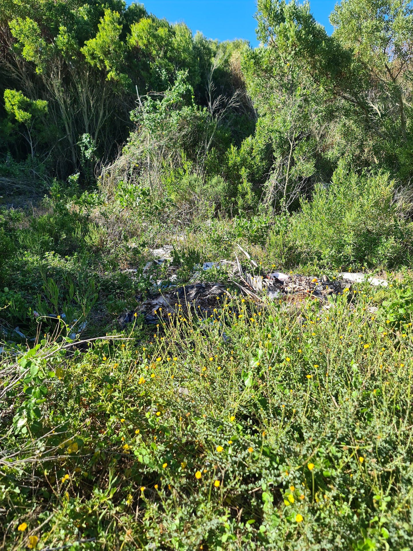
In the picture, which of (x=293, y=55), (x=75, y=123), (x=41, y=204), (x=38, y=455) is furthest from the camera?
(x=75, y=123)

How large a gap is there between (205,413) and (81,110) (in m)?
9.24

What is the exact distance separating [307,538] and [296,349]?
3.81ft

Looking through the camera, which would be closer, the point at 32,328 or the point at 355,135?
the point at 32,328

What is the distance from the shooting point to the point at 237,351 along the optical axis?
8.05 feet

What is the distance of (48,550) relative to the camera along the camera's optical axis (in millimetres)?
1326

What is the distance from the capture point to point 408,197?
223 inches

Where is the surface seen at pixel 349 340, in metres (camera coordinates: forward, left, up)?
(2.34, -0.95, -0.44)

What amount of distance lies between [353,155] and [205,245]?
156 inches

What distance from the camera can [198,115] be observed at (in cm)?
754

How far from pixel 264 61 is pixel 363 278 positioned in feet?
15.5

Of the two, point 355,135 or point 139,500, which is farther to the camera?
point 355,135

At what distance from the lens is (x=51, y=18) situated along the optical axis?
8.42 meters

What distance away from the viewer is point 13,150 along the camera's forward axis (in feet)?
29.9

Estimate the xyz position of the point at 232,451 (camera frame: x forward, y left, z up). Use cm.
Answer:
(165, -12, -82)

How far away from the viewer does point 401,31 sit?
5531 mm

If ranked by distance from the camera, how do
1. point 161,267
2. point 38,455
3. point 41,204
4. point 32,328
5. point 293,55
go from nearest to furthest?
1. point 38,455
2. point 32,328
3. point 161,267
4. point 293,55
5. point 41,204

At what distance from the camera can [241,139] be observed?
335 inches

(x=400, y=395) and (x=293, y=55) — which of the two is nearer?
(x=400, y=395)

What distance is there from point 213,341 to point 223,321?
0.58 ft

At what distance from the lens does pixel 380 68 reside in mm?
6062

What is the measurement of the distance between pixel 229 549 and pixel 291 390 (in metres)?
0.84

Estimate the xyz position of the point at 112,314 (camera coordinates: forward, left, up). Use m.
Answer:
(3.52, 0.94, -0.39)
